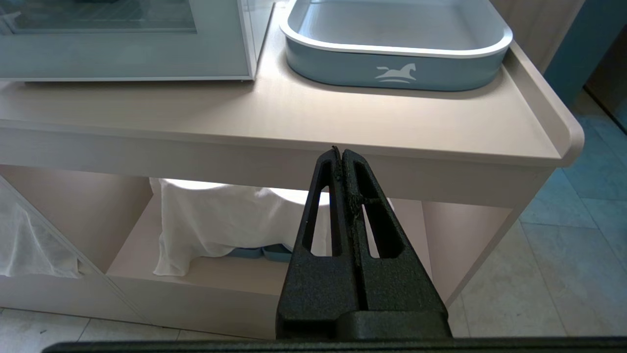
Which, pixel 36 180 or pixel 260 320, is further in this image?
pixel 260 320

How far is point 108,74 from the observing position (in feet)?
1.46

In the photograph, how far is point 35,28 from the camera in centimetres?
40.1

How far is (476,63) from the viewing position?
0.42 m

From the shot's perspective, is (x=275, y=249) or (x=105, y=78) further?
(x=275, y=249)

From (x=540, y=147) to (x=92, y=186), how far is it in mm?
855

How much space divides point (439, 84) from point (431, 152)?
130 mm

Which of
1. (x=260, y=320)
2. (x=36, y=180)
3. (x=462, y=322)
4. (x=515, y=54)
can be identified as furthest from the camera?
(x=462, y=322)

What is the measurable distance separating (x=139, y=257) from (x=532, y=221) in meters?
1.50

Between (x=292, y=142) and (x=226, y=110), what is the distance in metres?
0.11

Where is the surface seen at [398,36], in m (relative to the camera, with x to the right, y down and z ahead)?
(0.151, -0.255, 0.573)

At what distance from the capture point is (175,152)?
16.56 inches

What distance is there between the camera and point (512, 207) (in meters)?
0.45

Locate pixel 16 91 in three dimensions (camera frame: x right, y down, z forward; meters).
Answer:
(-0.427, -0.123, 0.453)

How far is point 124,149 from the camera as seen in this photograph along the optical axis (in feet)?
1.41

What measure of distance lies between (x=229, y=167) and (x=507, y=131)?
0.36 meters

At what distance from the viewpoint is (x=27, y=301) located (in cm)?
103.0

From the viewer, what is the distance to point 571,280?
120.5 cm

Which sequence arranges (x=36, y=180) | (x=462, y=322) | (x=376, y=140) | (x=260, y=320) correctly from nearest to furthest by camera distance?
(x=376, y=140) → (x=36, y=180) → (x=260, y=320) → (x=462, y=322)

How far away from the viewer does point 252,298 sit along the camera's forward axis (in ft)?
2.60

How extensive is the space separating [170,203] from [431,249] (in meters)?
0.64

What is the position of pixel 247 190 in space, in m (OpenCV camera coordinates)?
(-0.143, 0.027, 0.670)

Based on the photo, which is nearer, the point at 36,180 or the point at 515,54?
the point at 515,54
